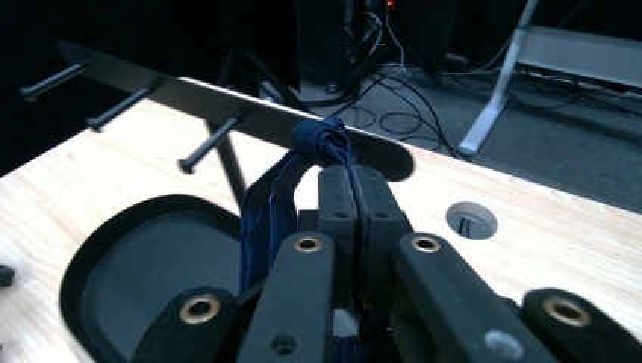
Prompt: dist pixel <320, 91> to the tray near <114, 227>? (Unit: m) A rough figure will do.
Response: ~1.51 m.

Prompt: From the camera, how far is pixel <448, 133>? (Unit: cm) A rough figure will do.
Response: ~144 cm.

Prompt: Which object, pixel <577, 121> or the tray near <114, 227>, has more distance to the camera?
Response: Pixel <577, 121>.

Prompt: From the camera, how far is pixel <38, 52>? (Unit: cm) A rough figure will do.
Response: ~87 cm.

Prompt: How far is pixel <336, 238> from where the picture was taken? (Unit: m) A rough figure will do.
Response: ~0.08 m.

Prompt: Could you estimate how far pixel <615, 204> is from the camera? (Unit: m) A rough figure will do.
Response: ~1.11 m.

